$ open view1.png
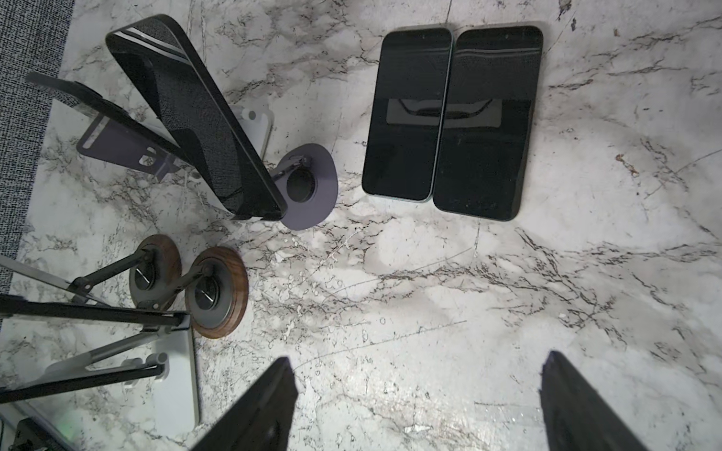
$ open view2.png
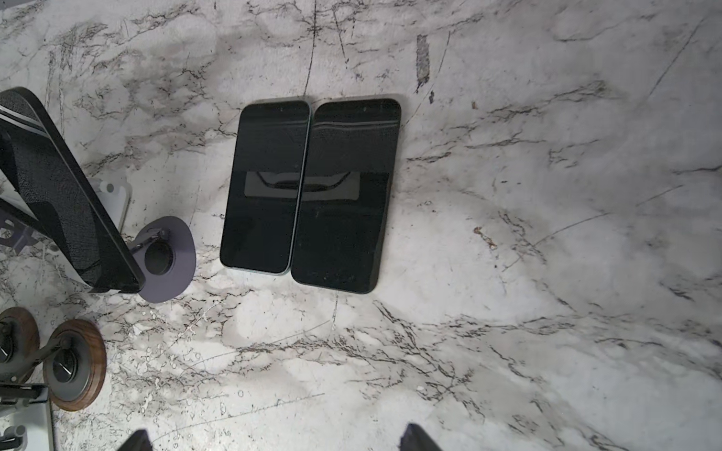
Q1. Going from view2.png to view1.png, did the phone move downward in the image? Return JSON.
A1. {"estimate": "no"}

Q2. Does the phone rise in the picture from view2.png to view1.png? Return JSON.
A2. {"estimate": "yes"}

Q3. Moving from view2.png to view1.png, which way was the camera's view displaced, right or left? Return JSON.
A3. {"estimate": "left"}

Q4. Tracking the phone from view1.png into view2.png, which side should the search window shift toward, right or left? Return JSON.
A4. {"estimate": "left"}

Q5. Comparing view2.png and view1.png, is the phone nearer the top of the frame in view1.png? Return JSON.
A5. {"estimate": "yes"}

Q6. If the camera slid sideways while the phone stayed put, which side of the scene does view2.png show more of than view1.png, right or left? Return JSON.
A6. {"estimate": "right"}

